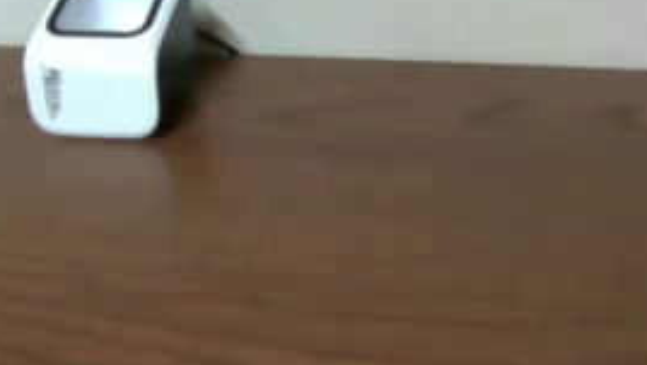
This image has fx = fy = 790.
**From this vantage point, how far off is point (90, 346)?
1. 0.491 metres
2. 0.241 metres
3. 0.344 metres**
3. 0.344 metres

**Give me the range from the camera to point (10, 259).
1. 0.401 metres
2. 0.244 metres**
1. 0.401 metres

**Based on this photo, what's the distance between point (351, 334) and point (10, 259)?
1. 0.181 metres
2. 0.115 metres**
1. 0.181 metres

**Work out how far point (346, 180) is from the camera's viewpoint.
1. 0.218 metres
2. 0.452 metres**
2. 0.452 metres

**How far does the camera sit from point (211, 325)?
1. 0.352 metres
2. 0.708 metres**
1. 0.352 metres

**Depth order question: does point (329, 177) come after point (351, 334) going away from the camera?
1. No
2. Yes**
2. Yes

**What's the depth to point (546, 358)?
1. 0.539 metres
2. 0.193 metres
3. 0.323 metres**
3. 0.323 metres

